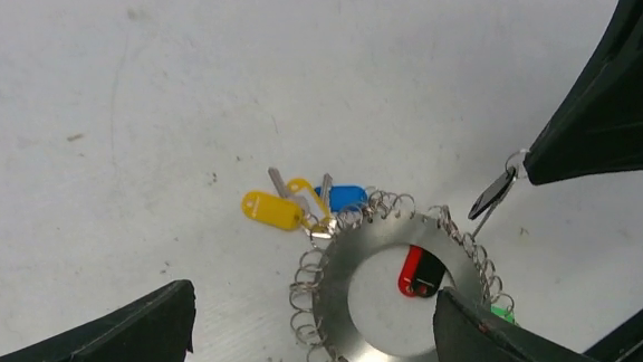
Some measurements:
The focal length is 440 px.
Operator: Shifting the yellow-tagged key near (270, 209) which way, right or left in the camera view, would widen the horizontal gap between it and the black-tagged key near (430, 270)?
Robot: Left.
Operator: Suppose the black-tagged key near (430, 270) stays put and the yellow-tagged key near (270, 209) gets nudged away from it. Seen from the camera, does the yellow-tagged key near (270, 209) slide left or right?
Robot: Left.
